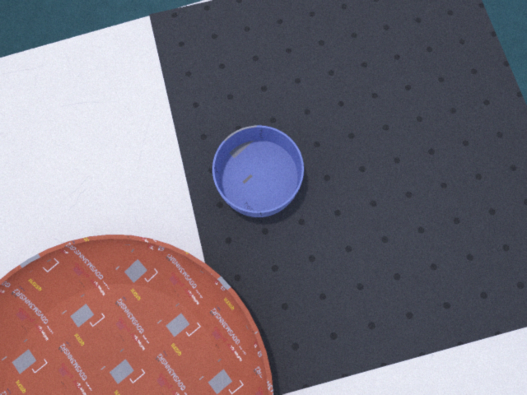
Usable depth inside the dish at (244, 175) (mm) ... 25 mm
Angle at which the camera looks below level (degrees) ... 77°
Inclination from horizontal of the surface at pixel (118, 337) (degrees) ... 0°
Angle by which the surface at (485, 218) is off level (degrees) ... 0°
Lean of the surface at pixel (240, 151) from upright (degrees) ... 89°
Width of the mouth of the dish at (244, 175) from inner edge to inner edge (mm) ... 67 mm
